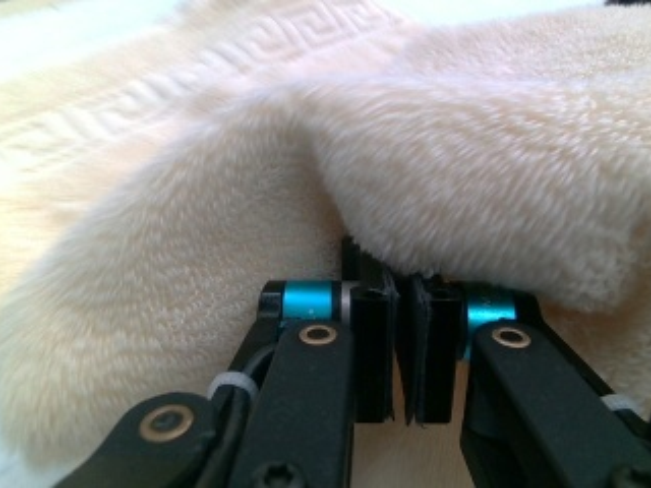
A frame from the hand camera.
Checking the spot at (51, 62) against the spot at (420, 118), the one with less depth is the spot at (420, 118).
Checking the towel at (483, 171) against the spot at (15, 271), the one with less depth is the towel at (483, 171).
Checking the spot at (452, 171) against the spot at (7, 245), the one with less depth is the spot at (452, 171).
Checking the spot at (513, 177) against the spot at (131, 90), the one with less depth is the spot at (513, 177).
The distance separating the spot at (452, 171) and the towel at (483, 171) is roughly 0.6cm.
